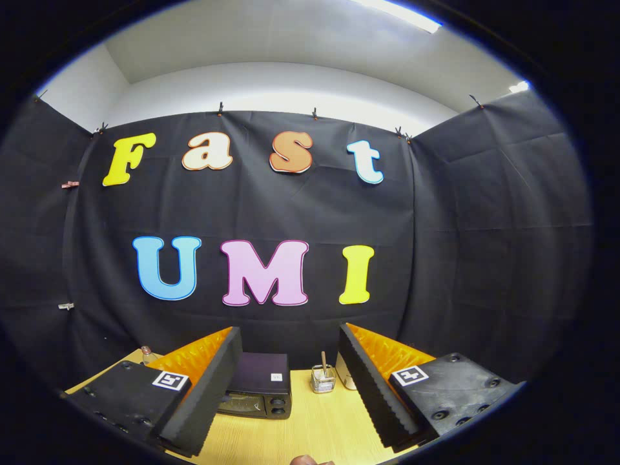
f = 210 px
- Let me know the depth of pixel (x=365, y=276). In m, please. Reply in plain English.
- Looking through the camera, pixel (x=365, y=276) is about 0.95 meters away.
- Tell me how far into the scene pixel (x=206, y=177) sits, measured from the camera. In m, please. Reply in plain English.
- The estimated depth of pixel (x=206, y=177) from the camera is 0.83 meters.
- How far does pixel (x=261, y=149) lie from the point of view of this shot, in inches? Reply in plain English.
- The z-distance from the camera to pixel (x=261, y=149) is 36 inches.
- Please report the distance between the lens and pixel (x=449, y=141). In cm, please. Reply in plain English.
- The range from the camera to pixel (x=449, y=141) is 84 centimeters.
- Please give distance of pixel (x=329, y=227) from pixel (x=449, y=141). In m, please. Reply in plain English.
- The actual distance between pixel (x=329, y=227) and pixel (x=449, y=141) is close to 0.90 meters.
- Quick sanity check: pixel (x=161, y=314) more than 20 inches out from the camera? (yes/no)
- yes
